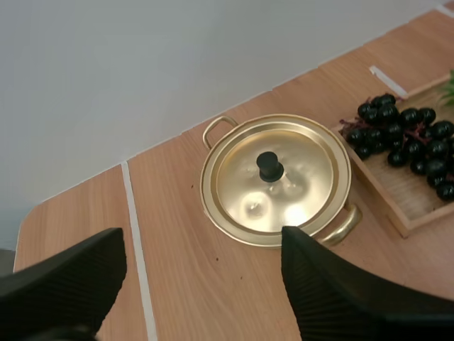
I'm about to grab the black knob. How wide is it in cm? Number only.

2.2

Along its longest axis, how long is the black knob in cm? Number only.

3.4

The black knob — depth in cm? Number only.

29.3

